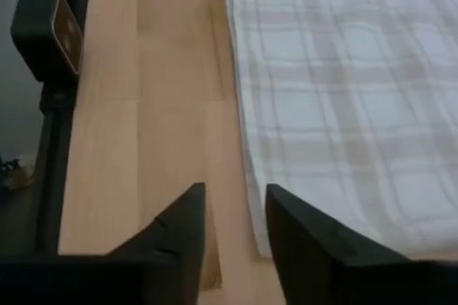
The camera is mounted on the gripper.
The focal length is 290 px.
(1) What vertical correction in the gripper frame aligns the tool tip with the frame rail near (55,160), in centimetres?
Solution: down by 2.2 cm
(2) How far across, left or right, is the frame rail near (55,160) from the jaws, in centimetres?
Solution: left by 11.3 cm
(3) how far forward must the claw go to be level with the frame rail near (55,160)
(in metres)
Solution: 0.080 m
